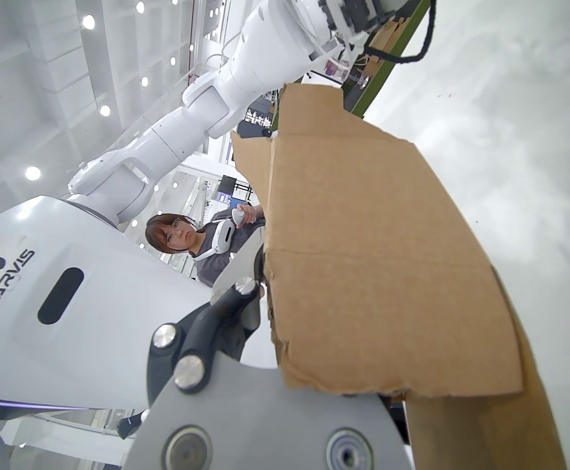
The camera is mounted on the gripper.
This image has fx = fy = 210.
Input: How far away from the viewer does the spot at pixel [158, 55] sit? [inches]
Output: Roughly 189.1 in
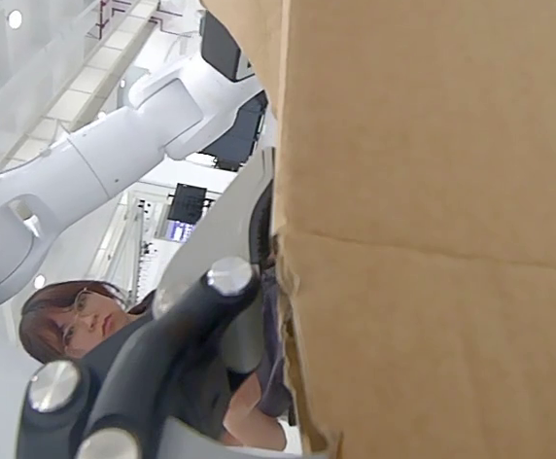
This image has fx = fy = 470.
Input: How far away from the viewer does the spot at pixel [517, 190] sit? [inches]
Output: Roughly 2.9 in
